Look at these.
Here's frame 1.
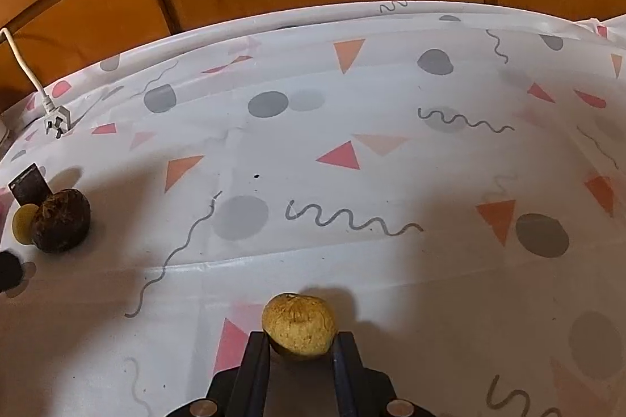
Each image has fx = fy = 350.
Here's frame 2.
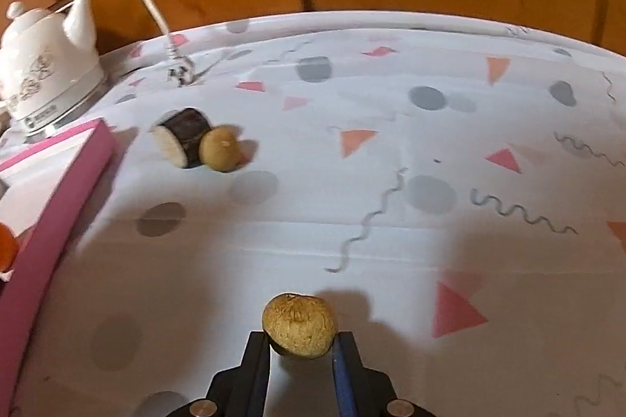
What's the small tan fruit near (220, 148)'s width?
The small tan fruit near (220, 148): about 1.1 inches.

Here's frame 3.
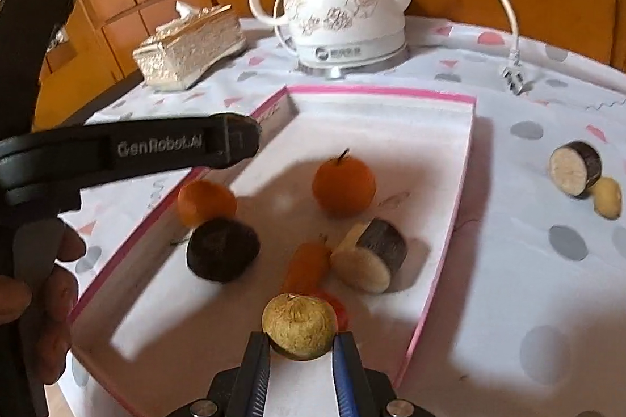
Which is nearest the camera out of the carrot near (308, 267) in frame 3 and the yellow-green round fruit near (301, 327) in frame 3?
The yellow-green round fruit is closer.

